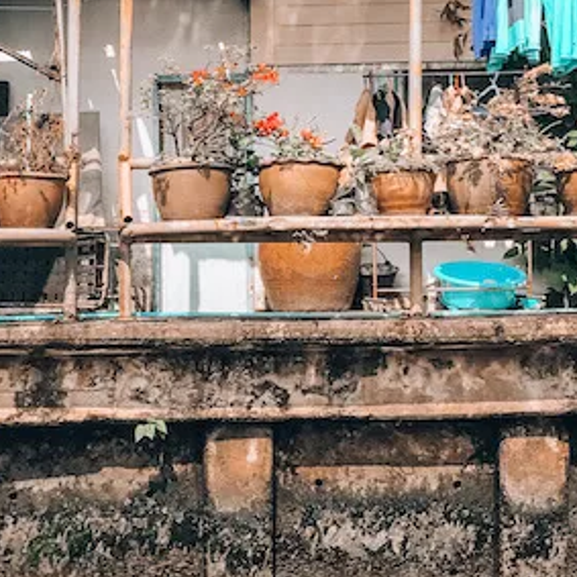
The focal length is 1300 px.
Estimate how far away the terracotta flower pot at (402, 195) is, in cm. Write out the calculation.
Edges: (371, 191), (434, 191)
Actual size ≈ 35.3 cm
Size in the image = 434 - 371 = 63 px
Distance from the camera = focal length · actual size / size in the image = 1300 · 35.3 / 63 = 728.4 cm
